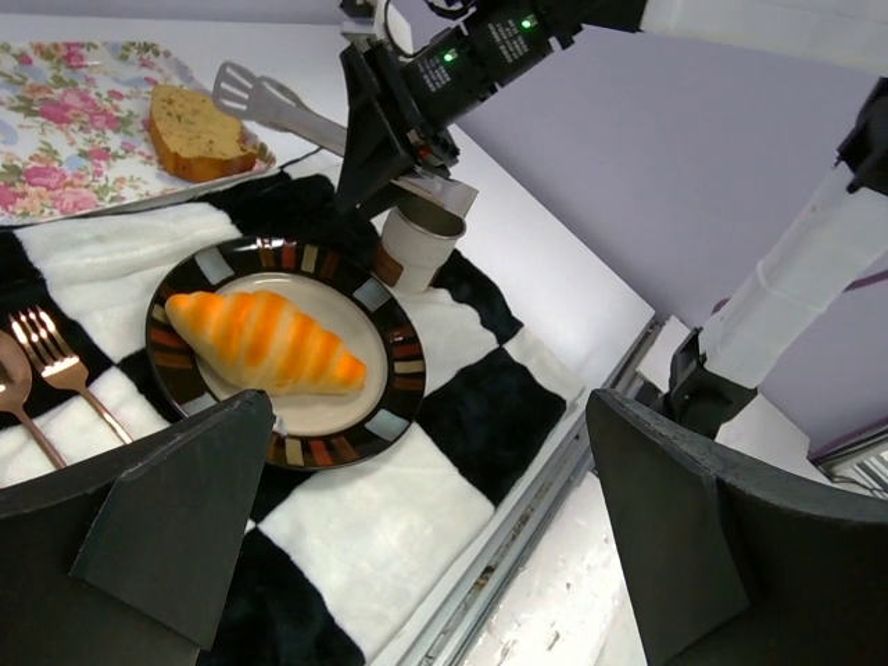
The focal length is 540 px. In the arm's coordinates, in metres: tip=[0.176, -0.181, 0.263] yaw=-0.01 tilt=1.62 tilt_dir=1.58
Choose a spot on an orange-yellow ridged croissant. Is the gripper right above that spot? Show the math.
Orange-yellow ridged croissant: pixel (254, 339)
Spot straight below the gripper: (242, 622)
Error right in the image ≈ -0.042 m, ignoring height (the point only appears right of the landing spot because of the viewpoint)
Error up in the image ≈ 0.169 m
Image right, in the arm's axes = (cos(yaw), sin(yaw)) = (cos(-0.01), sin(-0.01)) = (1.000, -0.010)
Image up, in the arm's axes = (-sin(yaw), cos(yaw)) = (0.010, 1.000)
Move = error right · image right + error up · image up = -0.042 · (1.000, -0.010) + 0.169 · (0.010, 1.000) = (-0.040, 0.169) m
New position = tip + move = (0.176, -0.181) + (-0.040, 0.169) = (0.136, -0.012) m
Distance to move = √((-0.040)² + 0.169²) = 0.174 m
Lined up (within 0.02 m)? 0.174 ≥ 0.02, so no
